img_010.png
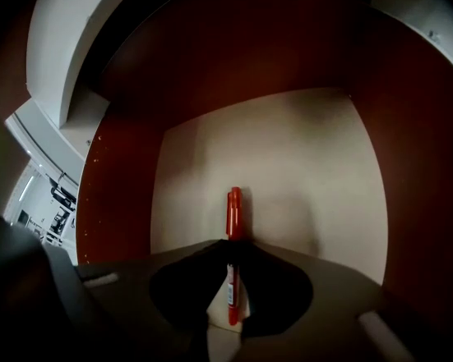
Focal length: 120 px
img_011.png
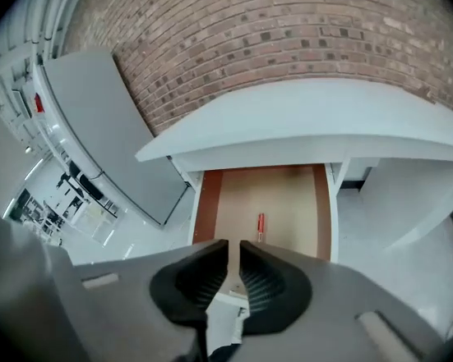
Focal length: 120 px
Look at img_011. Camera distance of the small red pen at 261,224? About 305 millimetres.
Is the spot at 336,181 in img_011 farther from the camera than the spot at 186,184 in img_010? Yes.
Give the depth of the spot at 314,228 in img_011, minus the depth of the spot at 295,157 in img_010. 149 millimetres.
